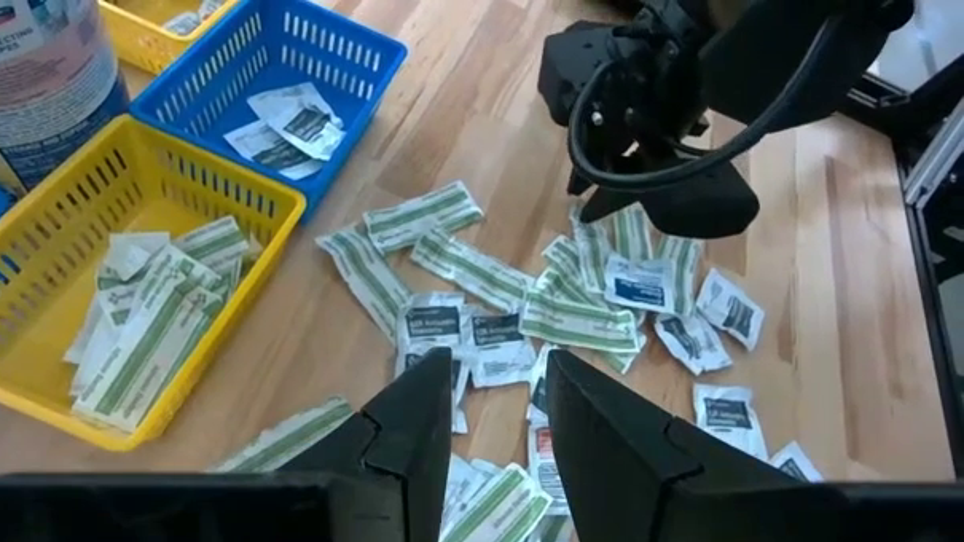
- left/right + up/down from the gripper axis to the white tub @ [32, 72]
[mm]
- 195 millimeters left; 69 millimeters up
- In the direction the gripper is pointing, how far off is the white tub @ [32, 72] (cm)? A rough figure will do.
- 14 centimeters
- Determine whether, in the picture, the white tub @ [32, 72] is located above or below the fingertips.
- above
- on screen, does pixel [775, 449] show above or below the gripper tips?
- below
